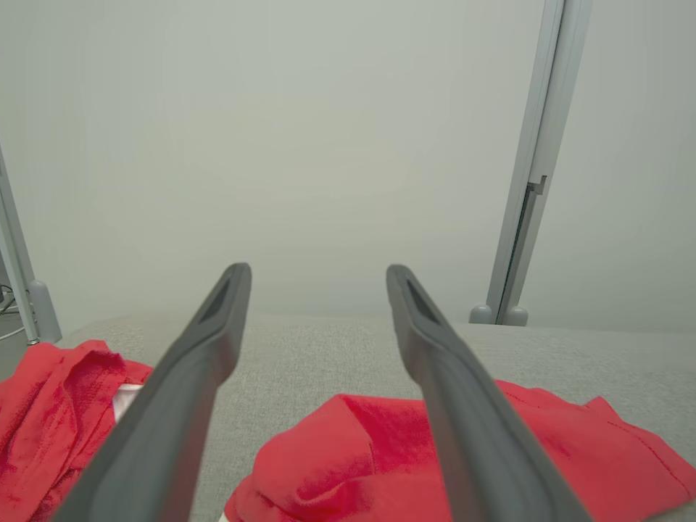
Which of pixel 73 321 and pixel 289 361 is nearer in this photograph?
pixel 289 361

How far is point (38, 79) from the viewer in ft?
1.898

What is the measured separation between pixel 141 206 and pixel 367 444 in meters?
0.670

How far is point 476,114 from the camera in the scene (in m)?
0.596

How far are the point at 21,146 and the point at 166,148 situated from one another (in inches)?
11.61

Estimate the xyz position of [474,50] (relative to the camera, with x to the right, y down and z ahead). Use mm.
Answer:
(201, -334, 560)

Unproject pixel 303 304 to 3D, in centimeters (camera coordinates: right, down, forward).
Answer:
(-9.2, 9.0, 73.9)

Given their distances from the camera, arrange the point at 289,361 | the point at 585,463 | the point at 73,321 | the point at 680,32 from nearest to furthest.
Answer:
the point at 585,463 < the point at 289,361 < the point at 680,32 < the point at 73,321

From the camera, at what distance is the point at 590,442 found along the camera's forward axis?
22.4cm

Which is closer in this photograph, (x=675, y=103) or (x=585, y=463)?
(x=585, y=463)

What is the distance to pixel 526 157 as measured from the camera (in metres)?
0.625

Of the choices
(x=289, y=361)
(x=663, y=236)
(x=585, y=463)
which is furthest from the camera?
(x=663, y=236)

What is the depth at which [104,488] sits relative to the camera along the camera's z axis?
0.049 meters

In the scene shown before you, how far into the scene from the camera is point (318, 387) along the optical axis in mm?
313

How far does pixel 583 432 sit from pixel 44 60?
0.890 meters

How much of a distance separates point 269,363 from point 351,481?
200 millimetres

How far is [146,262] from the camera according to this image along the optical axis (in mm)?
712

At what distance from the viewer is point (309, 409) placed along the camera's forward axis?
28.8 cm

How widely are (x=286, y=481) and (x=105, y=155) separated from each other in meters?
0.701

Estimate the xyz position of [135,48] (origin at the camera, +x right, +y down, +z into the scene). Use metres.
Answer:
(-0.358, -0.359, 0.563)

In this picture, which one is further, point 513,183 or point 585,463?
point 513,183

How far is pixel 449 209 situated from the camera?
2.160 feet

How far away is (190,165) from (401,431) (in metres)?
0.592
